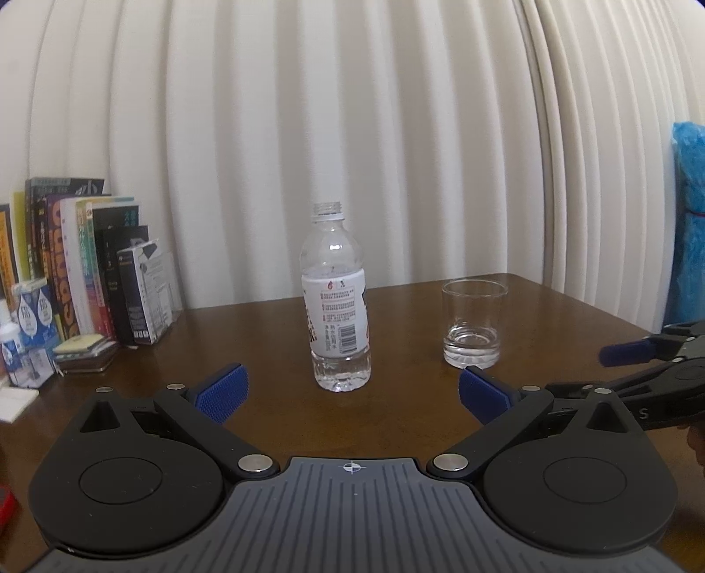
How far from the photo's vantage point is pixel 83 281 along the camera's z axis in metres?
0.394

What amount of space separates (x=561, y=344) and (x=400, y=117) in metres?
0.545

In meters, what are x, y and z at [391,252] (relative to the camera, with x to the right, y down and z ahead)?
(0.087, -0.079, 0.708)

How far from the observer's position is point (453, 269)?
72.1cm

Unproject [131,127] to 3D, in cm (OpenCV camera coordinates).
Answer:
(-44.9, -33.1, 50.7)

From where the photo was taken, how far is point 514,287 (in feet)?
1.976

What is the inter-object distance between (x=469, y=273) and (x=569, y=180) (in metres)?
0.353

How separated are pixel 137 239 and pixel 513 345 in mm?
564

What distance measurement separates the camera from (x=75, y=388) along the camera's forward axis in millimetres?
304

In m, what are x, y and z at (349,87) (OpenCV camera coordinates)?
(-0.002, -0.417, 0.595)

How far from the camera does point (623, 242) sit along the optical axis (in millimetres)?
744

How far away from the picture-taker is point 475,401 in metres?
0.113

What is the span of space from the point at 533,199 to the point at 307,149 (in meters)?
0.541

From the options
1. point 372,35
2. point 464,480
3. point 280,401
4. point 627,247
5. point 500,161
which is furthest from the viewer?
point 627,247

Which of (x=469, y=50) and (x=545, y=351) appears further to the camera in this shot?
(x=469, y=50)

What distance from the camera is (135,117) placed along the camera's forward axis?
50.5 cm

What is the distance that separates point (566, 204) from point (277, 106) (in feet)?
2.269

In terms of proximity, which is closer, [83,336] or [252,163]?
[83,336]

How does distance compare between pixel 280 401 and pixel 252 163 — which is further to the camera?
pixel 252 163

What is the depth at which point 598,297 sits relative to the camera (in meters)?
0.775

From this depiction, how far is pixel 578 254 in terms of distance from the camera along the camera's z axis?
67.8cm

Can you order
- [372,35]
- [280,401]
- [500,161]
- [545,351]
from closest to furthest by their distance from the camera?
[280,401], [545,351], [372,35], [500,161]

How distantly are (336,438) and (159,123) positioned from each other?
2.139 ft
